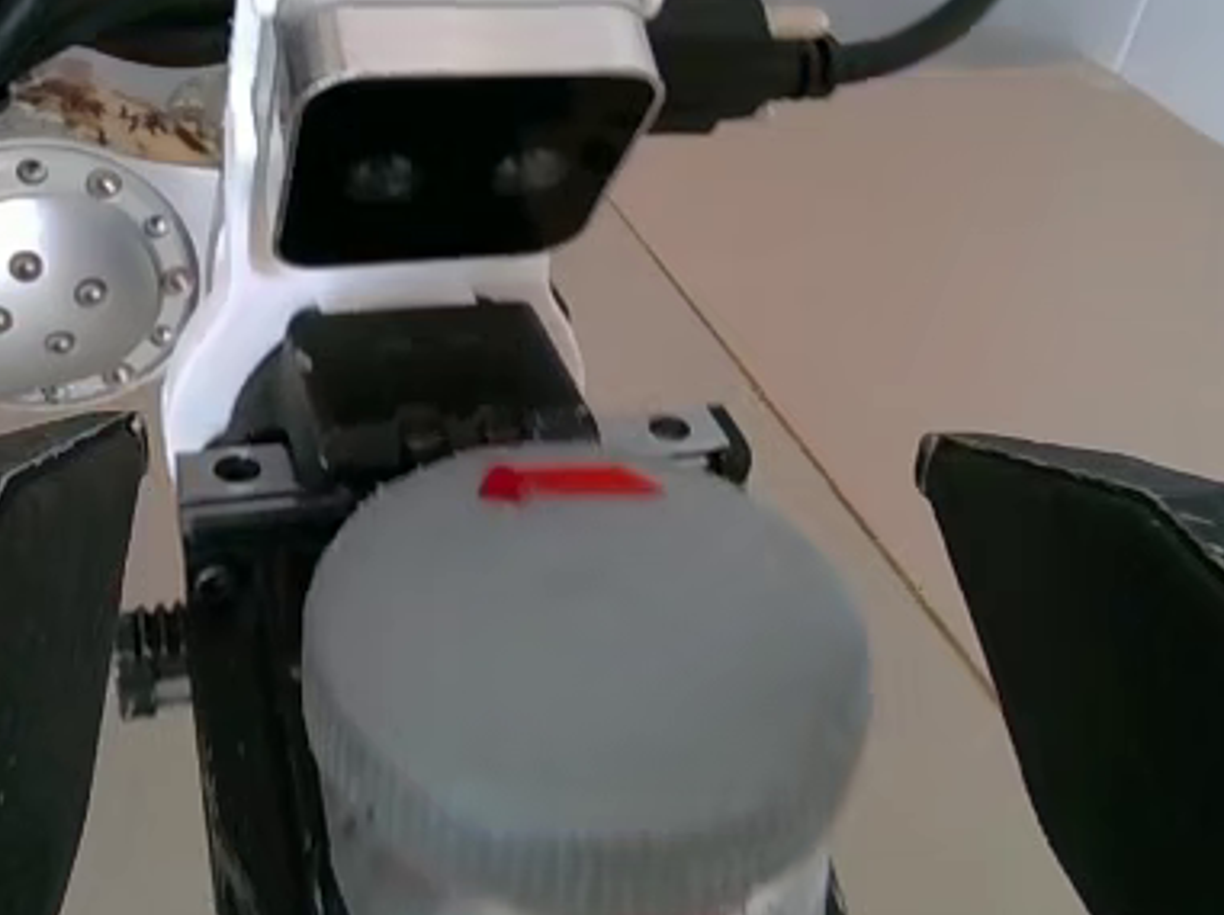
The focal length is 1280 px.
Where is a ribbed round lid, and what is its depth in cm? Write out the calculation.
Location: (589, 672)
Endpoints: (307, 621), (858, 747)
Size in pixels = √((858 - 307)² + (747 - 621)²) = 565 px
Physical size ≈ 4.3 cm
Depth = focal length × physical size / size in pixels = 1280 × 4.3 / 565 = 9.7 cm
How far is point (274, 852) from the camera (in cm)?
11.8
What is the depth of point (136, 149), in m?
0.21
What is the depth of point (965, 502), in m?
0.10
